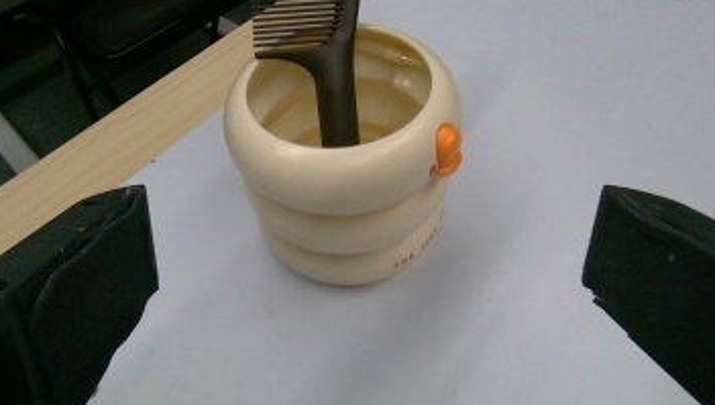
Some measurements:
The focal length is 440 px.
Query: What's the camera's distance to the spot at pixel x=685, y=102 in millimeters? Tell me briefly.
Result: I'd estimate 307 millimetres.
Query: checking depth order, the spot at pixel x=129, y=64 or the spot at pixel x=145, y=135 nearer the camera? Tell me briefly.
Result: I'd say the spot at pixel x=145, y=135.
Query: Using depth, how far is the spot at pixel x=685, y=102 from the spot at pixel x=265, y=391 in millimeters? Tell me briefly.
Result: Somewhere around 325 millimetres.
Query: Report the depth value at the spot at pixel x=265, y=391. Report lengths in millimeters. Tell me briefly.
Result: I'd say 206 millimetres.
Query: In terms of distance to the camera, which is greater: the spot at pixel x=402, y=216 or the spot at pixel x=29, y=53? Tell me briefly.
Result: Probably the spot at pixel x=29, y=53.
Query: Looking at this photo, what's the depth of the spot at pixel x=17, y=145 in millimeters? Tell me briefly.
Result: I'd say 1162 millimetres.
